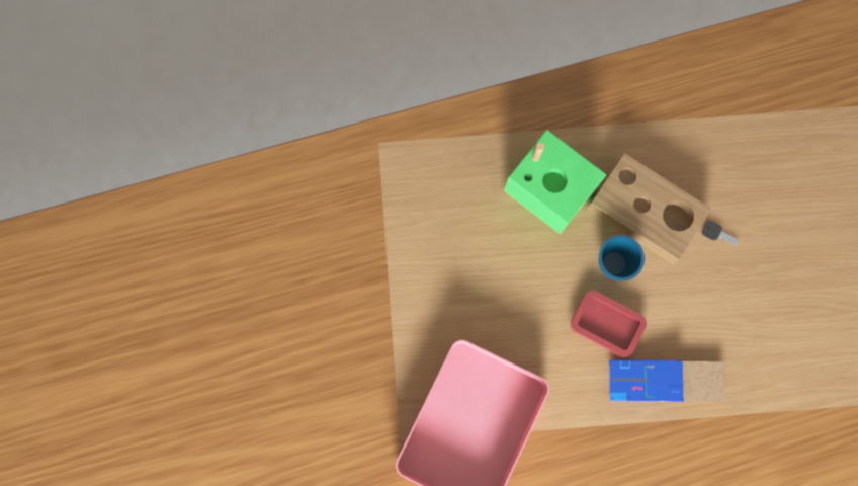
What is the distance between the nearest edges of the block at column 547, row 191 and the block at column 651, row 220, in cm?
0.4 centimeters
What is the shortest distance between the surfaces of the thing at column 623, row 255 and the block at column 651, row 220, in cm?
1.4 centimeters
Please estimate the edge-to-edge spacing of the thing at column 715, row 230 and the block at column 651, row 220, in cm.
0.7 centimeters
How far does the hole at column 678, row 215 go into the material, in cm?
2.4 centimeters
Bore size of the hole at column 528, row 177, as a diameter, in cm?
1.0 centimeters
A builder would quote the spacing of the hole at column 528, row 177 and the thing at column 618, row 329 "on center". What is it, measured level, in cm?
18.2 centimeters
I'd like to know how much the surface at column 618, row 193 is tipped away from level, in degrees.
0°
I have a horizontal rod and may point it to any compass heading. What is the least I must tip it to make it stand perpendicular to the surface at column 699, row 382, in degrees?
90°
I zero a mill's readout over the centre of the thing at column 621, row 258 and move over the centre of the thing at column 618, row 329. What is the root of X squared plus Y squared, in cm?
7.1 centimeters
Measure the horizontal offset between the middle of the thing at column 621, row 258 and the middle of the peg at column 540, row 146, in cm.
14.5 centimeters
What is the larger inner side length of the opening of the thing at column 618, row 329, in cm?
6.3 centimeters
